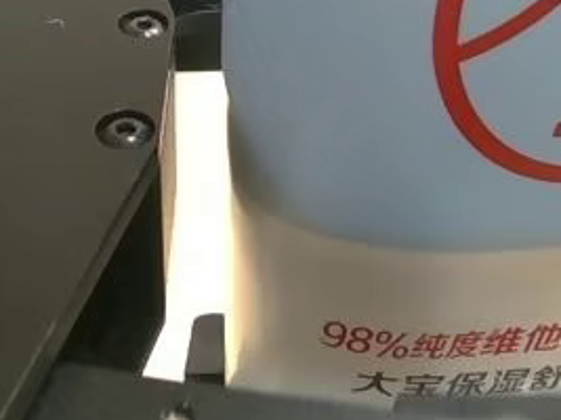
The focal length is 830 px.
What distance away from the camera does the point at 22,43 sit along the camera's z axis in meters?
0.12

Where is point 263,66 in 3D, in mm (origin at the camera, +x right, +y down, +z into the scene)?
(-2, -18, 103)

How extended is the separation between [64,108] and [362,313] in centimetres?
5.3

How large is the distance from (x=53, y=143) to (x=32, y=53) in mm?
19

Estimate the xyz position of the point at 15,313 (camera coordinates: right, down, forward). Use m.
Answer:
(-0.028, 0.011, 0.089)

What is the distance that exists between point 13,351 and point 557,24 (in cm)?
6.8

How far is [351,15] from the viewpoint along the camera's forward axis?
0.09 metres

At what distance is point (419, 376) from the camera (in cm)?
13.7

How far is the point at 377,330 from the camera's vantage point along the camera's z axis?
0.13 meters

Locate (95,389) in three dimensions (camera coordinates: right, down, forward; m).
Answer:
(-0.019, 0.019, 0.087)

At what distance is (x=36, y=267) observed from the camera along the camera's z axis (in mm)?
93

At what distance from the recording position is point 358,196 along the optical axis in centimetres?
11.0

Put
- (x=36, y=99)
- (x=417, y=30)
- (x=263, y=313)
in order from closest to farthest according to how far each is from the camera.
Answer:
(x=417, y=30) → (x=36, y=99) → (x=263, y=313)

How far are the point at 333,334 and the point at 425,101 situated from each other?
4.9cm

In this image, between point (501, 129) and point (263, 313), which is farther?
point (263, 313)

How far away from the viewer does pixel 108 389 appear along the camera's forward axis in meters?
0.09

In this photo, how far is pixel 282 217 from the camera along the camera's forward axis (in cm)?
11.8

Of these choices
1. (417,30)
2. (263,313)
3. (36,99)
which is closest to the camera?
(417,30)

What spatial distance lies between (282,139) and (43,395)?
0.04 m

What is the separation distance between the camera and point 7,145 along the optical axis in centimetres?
10.5

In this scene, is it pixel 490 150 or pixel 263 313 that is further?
pixel 263 313
